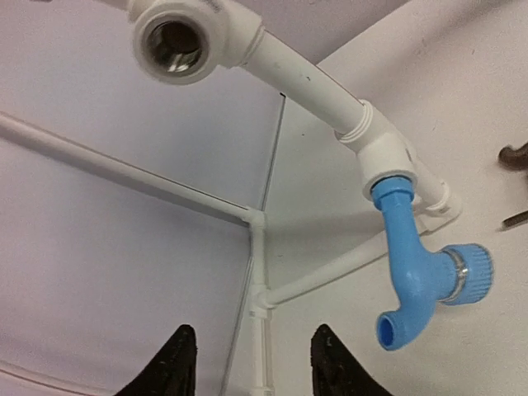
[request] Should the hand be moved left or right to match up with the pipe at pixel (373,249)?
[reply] Right
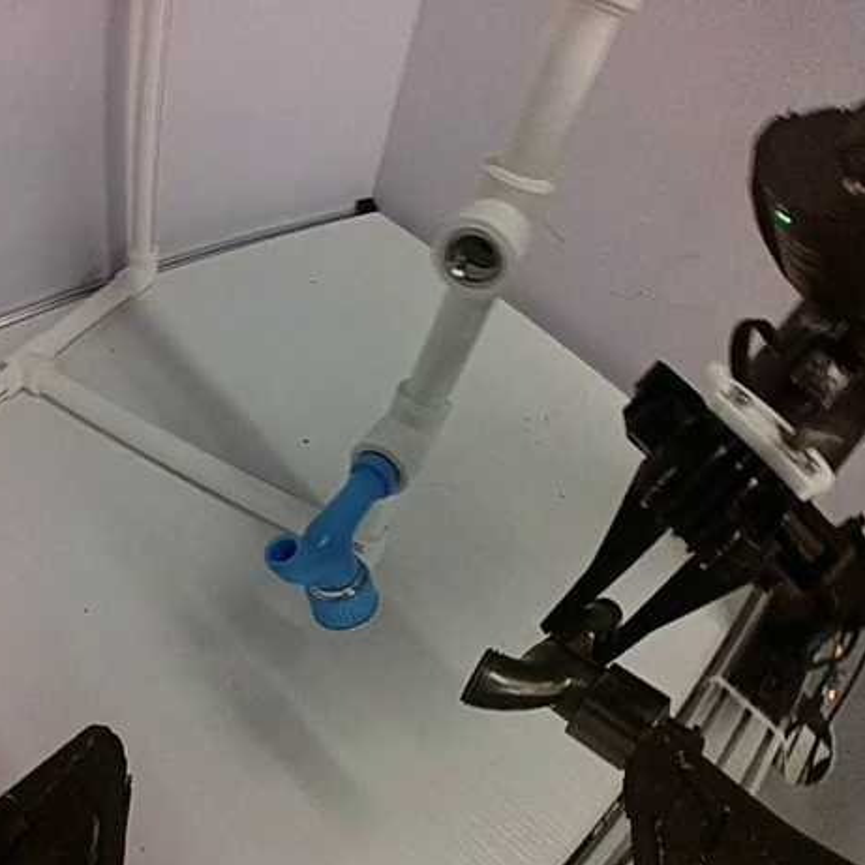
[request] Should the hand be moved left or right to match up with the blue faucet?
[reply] Left
